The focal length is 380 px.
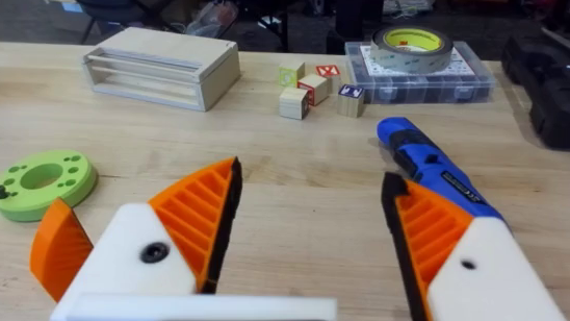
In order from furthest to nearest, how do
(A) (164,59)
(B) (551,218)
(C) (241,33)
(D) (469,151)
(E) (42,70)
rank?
(C) (241,33)
(E) (42,70)
(A) (164,59)
(D) (469,151)
(B) (551,218)

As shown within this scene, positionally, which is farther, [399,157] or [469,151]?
[469,151]

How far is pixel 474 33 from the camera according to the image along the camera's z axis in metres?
2.817

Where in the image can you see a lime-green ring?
(39, 180)

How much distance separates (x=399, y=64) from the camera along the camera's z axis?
0.506m

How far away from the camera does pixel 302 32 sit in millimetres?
2907

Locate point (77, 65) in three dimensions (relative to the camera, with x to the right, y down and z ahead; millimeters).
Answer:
(-328, -151, 622)

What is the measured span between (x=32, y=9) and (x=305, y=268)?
3.860 m

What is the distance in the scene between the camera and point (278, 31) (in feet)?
9.153

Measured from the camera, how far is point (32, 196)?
0.375m

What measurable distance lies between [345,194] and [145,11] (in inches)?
80.00

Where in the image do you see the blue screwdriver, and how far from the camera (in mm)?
(429, 161), 371 mm

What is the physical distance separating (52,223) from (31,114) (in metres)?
0.321

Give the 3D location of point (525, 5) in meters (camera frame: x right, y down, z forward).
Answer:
(2.071, -1.332, 3.127)

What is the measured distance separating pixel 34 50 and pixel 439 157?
0.670 m

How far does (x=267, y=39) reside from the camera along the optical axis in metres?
2.826

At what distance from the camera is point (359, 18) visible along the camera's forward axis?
1441mm

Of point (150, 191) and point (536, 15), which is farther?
point (536, 15)

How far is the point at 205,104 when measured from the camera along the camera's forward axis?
506 millimetres
